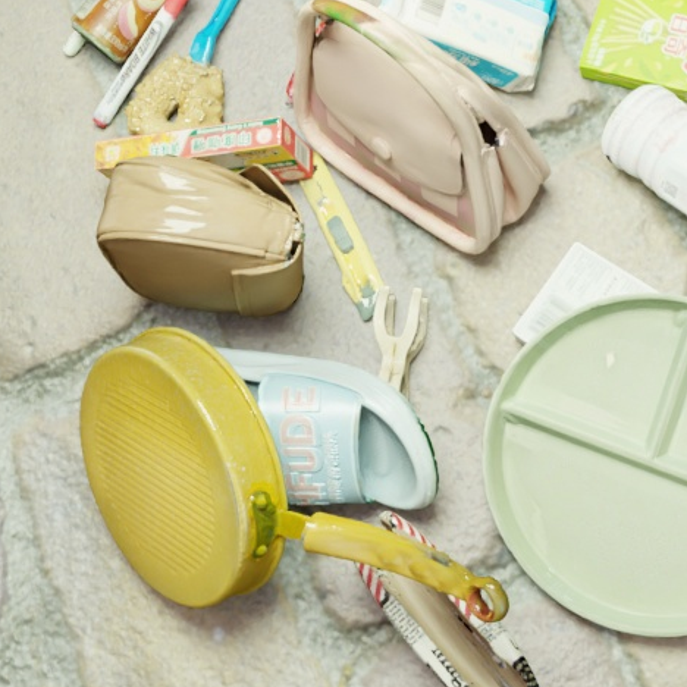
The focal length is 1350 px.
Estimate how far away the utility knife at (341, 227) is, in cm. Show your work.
Edge pixels: (311, 154), (375, 302)
True size parallel to the image plane ~ 12.7 cm
Apparent size = sqrt((375 - 311)**2 + (302 - 154)**2) = 161 px
Depth = focal length * true size / apparent size = 1350 * 12.7 / 161 = 106.5 cm
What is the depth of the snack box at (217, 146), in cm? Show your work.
Edge pixels: (94, 151), (312, 151)
True size parallel to the image plane ~ 17.1 cm
Apparent size = 312 - 94 = 218 px
Depth = focal length * true size / apparent size = 1350 * 17.1 / 218 = 105.9 cm
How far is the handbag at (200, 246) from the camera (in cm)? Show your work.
Edge pixels: (96, 235), (305, 237)
True size parallel to the image plane ~ 15.2 cm
Apparent size = sqrt((305 - 96)**2 + (237 - 235)**2) = 209 px
Depth = focal length * true size / apparent size = 1350 * 15.2 / 209 = 98.2 cm
